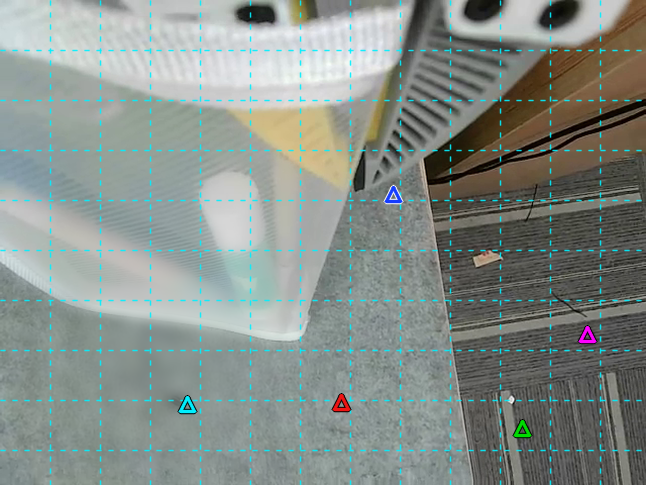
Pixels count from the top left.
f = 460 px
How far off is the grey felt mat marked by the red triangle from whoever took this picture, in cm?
~25.3 cm.
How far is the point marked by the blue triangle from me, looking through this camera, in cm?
~25.5 cm.
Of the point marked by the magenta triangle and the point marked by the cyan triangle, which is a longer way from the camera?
The point marked by the magenta triangle.
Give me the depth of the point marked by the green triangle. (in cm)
~109.0 cm.
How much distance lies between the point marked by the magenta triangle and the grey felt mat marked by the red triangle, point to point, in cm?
~106.5 cm.
